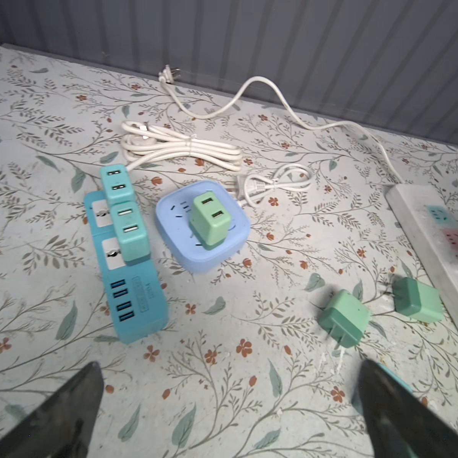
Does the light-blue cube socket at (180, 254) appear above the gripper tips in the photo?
yes

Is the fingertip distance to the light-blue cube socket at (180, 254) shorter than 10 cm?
no

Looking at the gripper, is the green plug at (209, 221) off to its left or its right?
left

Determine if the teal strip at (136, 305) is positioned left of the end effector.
yes

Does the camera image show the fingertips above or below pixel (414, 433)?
above

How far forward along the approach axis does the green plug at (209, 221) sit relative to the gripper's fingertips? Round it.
17 cm

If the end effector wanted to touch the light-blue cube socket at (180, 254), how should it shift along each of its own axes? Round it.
left: 5 cm, down: 6 cm, forward: 18 cm

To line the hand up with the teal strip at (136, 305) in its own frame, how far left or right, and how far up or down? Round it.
left: 9 cm, down: 8 cm

